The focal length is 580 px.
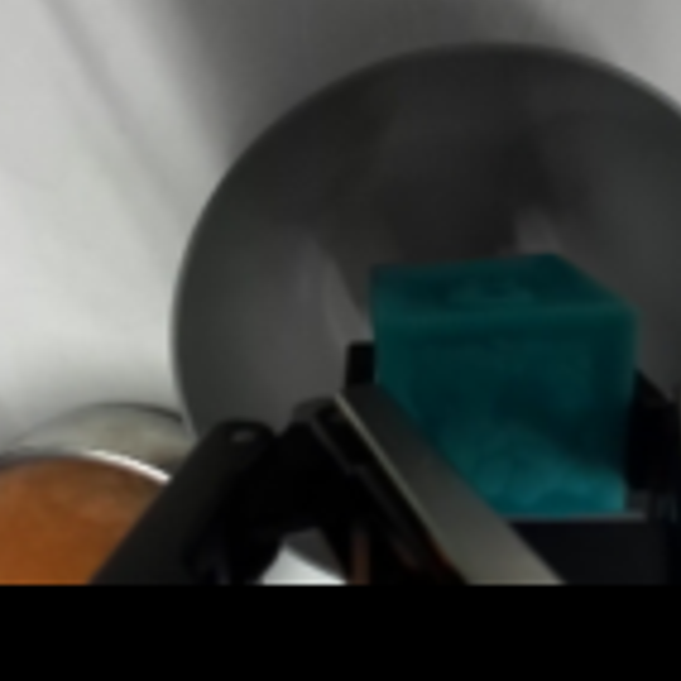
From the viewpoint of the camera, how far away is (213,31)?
18.8 centimetres

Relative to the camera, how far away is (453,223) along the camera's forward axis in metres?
0.207

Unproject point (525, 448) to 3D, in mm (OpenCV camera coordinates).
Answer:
(39, 23, 123)

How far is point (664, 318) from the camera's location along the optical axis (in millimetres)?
191

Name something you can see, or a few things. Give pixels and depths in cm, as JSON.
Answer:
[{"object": "blue cube", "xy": [501, 357], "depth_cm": 11.8}, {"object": "grey bowl", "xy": [285, 227], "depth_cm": 19.1}]

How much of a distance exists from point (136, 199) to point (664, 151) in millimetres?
175

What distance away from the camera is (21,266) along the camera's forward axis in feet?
0.738

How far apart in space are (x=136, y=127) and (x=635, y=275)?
0.595 ft

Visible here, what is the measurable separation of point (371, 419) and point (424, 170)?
12.2 centimetres

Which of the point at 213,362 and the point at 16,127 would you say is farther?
the point at 16,127

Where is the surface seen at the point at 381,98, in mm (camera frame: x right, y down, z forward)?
(11, -68, 156)

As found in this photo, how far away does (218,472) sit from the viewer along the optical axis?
10.1 cm

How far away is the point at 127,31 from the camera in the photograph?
7.48 inches

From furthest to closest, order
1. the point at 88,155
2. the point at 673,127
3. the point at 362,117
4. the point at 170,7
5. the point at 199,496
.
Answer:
the point at 88,155 > the point at 170,7 > the point at 362,117 > the point at 673,127 > the point at 199,496

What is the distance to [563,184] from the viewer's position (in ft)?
0.630

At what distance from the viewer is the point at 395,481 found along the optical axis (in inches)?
3.54

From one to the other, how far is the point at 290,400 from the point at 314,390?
1.0 centimetres

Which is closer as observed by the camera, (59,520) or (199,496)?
(199,496)
